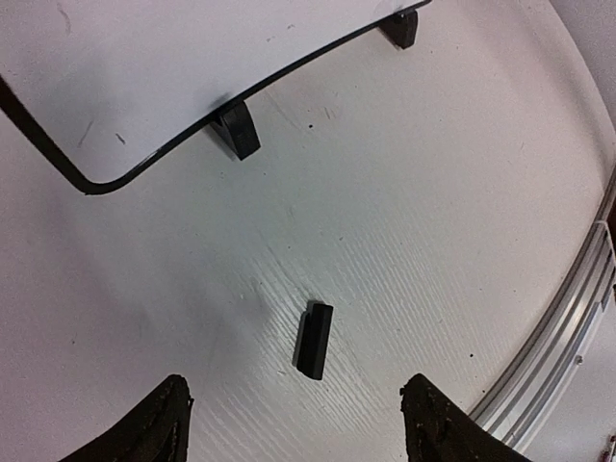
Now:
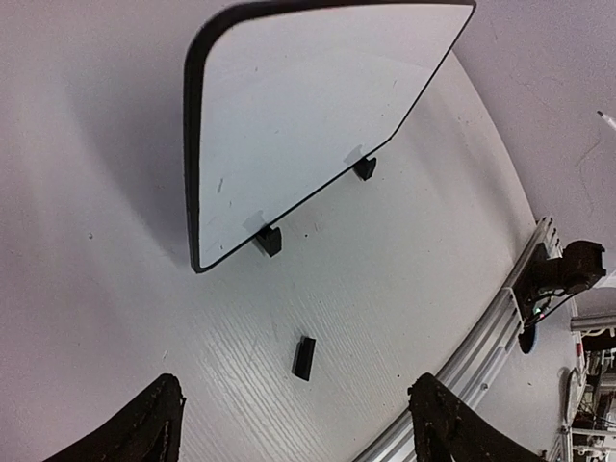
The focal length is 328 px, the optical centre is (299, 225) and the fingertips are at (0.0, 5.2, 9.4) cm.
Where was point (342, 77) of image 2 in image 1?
out of view
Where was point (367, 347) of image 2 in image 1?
[424, 314]
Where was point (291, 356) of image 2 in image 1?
[291, 337]
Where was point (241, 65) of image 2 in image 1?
out of view
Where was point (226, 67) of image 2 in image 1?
out of view
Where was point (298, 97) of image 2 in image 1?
out of view
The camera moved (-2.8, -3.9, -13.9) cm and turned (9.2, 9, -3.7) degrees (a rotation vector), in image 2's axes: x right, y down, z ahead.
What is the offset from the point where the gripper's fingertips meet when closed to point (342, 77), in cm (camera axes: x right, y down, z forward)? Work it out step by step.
In image 1: out of view, so can't triangulate
Depth by eye ≈ 17.0 cm
Right of the camera ≈ 2.4 cm
Down from the camera ≈ -8.3 cm
From the fingertips = (right, down, depth) - fingertips = (2.4, -8.3, 17.0) - (0.0, 5.2, 9.4) = (2.4, -13.5, 7.6) cm
Between the fingers? no
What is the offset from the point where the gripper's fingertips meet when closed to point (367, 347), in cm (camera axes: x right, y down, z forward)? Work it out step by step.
In image 1: (424, 314)
Lens distortion: too large to triangulate
Depth by eye ≈ 33.7 cm
Right of the camera ≈ 7.4 cm
Down from the camera ≈ 13.4 cm
From the fingertips = (right, down, depth) - fingertips = (7.4, 13.4, 33.7) - (0.0, 5.2, 9.4) = (7.4, 8.2, 24.3) cm
Between the fingers? no
